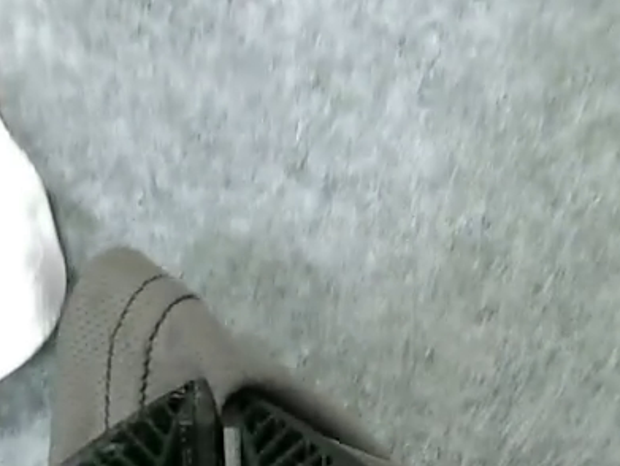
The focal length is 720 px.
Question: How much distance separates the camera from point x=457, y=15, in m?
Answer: 0.172 m

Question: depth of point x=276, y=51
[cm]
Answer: 16.6 cm

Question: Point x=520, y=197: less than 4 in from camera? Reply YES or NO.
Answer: NO

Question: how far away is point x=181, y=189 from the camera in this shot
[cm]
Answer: 16.1 cm

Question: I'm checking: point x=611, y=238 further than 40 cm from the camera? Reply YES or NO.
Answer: NO

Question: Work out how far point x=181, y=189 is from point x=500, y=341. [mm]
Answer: 79 mm

